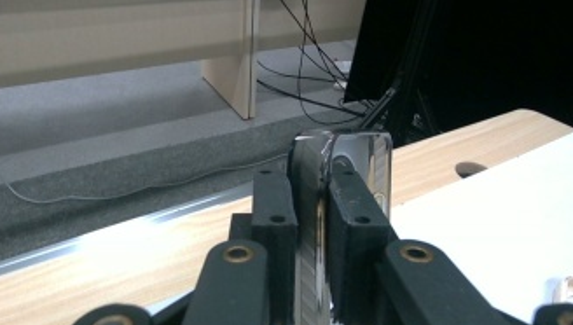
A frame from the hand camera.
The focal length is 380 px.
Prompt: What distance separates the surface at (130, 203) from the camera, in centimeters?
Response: About 130.7 cm.

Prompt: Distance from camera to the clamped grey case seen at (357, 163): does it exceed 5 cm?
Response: Yes.

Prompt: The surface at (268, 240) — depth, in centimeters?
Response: About 8.0 cm.

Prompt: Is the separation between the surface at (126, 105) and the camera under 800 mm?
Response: No.

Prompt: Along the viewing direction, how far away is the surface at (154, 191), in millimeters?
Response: About 1366 mm.

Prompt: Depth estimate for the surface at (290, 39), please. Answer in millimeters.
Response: About 1663 mm.

